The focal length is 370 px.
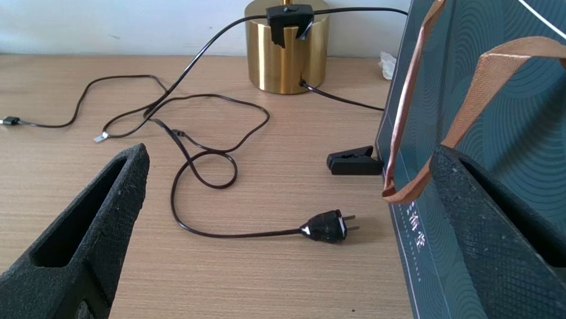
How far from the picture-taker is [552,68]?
17.1 cm

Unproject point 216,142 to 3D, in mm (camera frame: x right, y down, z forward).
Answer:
(-88, -22, 482)

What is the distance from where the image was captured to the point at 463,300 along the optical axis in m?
0.25

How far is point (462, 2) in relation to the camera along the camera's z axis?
0.25 m

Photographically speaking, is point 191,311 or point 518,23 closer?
point 518,23

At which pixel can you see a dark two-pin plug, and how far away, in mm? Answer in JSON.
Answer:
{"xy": [325, 226], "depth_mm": 372}

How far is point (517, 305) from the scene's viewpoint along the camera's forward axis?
0.275 ft

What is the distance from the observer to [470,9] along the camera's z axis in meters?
0.24

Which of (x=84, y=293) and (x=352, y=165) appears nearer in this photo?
(x=84, y=293)

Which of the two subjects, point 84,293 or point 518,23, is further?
point 518,23

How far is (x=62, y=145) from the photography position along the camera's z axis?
1.546 ft

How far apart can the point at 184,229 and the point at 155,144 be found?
0.475ft

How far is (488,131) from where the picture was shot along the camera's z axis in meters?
0.22

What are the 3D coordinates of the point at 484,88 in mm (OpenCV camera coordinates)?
(80, -28, 152)

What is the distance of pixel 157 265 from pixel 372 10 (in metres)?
0.48

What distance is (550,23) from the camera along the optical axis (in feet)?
0.56

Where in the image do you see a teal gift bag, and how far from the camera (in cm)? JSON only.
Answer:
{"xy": [512, 102], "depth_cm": 19.9}

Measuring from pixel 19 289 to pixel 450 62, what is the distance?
280 mm

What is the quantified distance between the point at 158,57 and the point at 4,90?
24.5 cm
